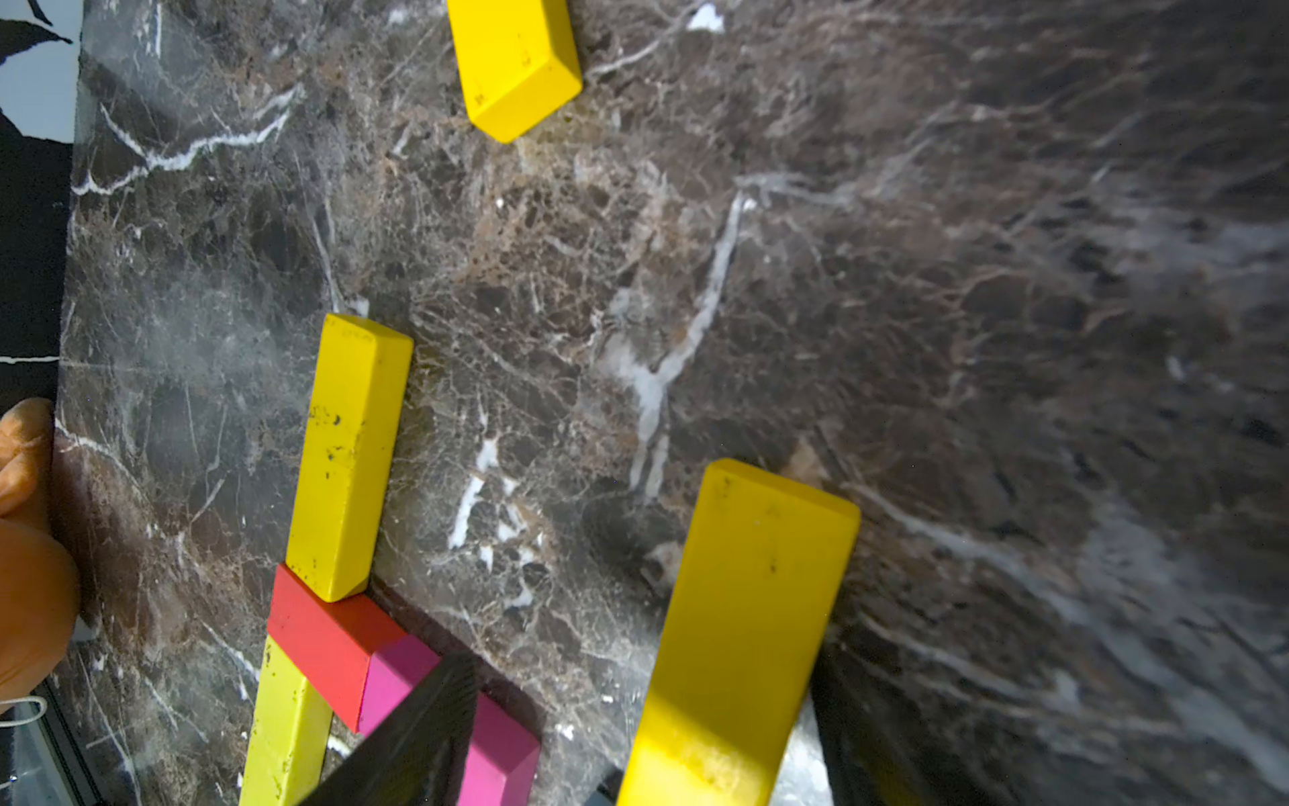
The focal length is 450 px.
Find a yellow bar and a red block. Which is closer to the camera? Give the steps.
Yellow bar: at (772, 532), depth: about 8.7 cm
Red block: at (328, 636), depth: about 15.6 cm
Depths: 8.7 < 15.6
Closer: yellow bar
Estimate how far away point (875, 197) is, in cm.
9.1
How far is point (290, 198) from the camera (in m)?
0.19
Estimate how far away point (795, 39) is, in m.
0.10
